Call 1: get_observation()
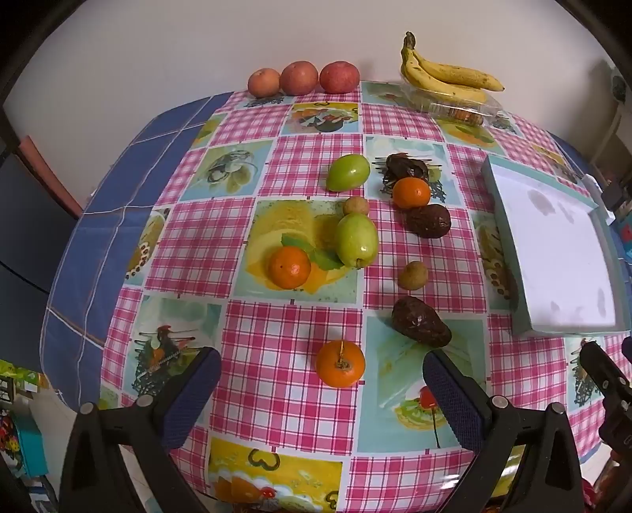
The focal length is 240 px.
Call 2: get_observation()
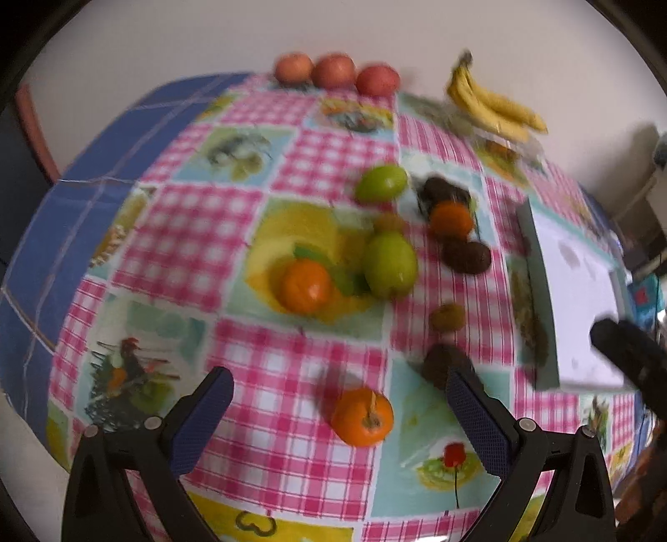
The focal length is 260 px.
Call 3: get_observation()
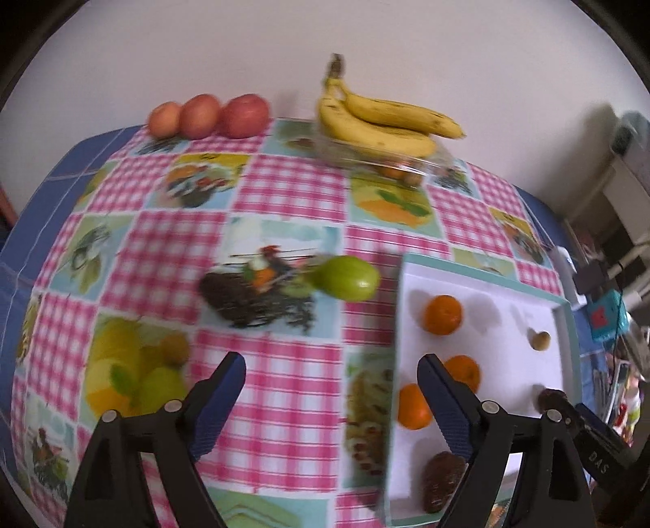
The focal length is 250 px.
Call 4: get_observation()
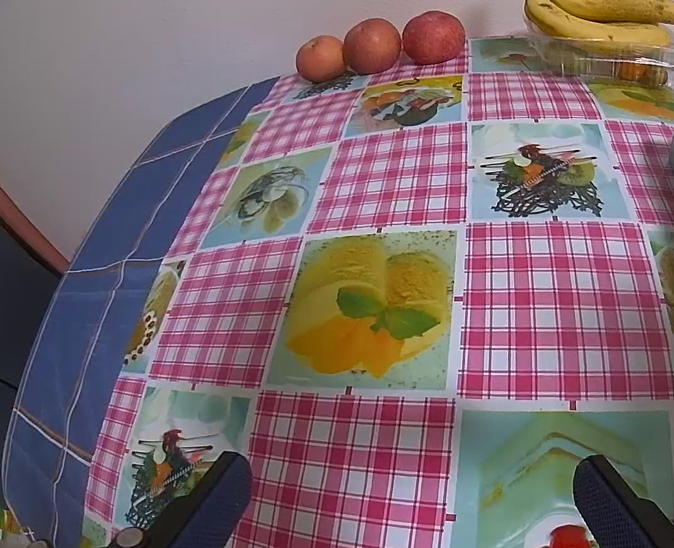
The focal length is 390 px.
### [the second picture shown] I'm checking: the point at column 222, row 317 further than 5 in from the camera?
Yes

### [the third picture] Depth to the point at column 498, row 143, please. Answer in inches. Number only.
13.7

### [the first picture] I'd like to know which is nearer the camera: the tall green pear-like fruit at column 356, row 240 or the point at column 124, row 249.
tall green pear-like fruit at column 356, row 240

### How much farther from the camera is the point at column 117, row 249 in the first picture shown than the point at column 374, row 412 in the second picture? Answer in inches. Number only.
5.3

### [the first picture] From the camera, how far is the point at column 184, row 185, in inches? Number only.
11.4

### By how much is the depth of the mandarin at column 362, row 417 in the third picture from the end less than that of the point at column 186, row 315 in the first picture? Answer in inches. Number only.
3.4

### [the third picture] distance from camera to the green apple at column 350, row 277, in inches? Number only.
7.6

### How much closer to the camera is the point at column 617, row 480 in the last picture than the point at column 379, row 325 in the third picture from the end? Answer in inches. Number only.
4.5

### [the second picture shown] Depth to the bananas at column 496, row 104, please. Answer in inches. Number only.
10.6

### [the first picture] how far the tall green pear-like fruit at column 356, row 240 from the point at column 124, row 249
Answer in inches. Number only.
12.3

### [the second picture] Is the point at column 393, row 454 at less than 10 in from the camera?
Yes

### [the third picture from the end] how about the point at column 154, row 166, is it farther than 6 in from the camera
Yes

